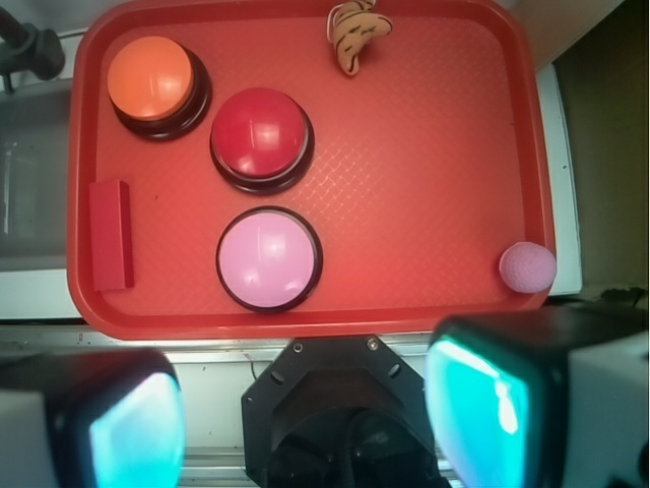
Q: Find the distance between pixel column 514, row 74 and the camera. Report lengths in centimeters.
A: Maybe 29.1 cm.
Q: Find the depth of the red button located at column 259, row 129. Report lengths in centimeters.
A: Estimated at 24.6 cm.
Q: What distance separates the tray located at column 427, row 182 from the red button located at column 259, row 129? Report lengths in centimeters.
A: It comes to 14.7 cm.
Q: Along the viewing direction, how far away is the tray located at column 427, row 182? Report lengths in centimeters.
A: Close to 28.5 cm.
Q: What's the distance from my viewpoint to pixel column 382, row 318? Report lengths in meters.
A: Approximately 0.270 m.
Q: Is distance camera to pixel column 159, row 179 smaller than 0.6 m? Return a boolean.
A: True
